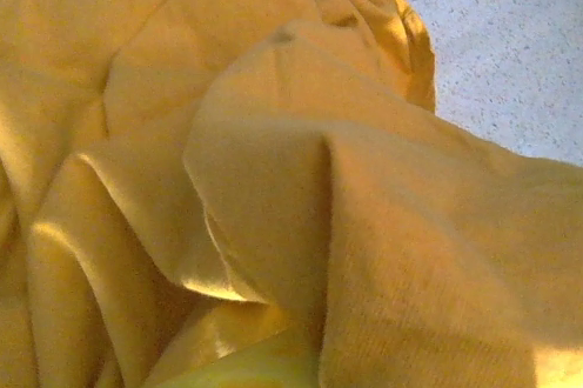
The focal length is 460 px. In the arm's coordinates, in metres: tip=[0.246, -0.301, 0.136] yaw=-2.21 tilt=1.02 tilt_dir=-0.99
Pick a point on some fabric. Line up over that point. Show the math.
Fabric: pixel (202, 159)
Where the gripper would land: (328, 353)
Offset right in the image: about -0.029 m
Offset up in the image: about 0.038 m
Image right, in the arm's axes = (cos(yaw), sin(yaw)) = (cos(-2.21), sin(-2.21)) = (-0.597, -0.803)
Image up, in the arm's axes = (-sin(yaw), cos(yaw)) = (0.803, -0.597)
Move = offset right * image right + offset up * image up = -0.029 * (-0.597, -0.803) + 0.038 * (0.803, -0.597) = (0.048, 0.001) m
New position = tip + move = (0.246, -0.301) + (0.048, 0.001) = (0.294, -0.300) m
Distance to move = sqrt(0.048^2 + 0.001^2) = 0.048 m
Lined up to begin with (within 0.02 m)? 0.048 >= 0.02, so no
